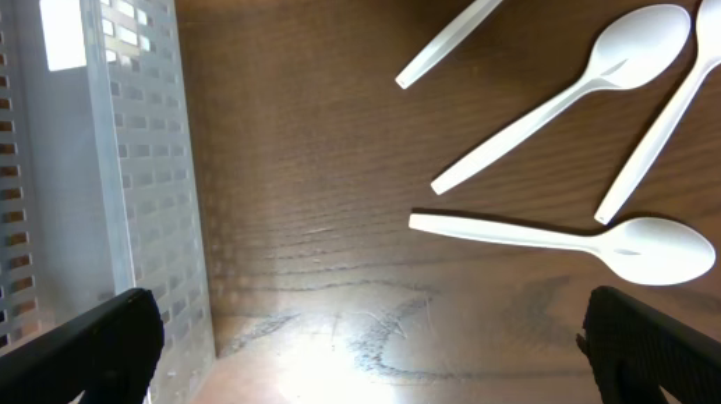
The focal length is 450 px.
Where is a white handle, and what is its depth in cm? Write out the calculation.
Position in the image: (642, 159)
Endpoints: (600, 222), (706, 63)
Size in the image = √((706 − 600)² + (222 − 63)²) = 191 px
True size ≈ 10.3 cm
Distance from the camera = focal length × true size ÷ size in the image = 450 × 10.3 ÷ 191 = 24.3 cm
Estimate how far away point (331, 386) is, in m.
0.27
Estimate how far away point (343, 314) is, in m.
0.27
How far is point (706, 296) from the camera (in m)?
0.25
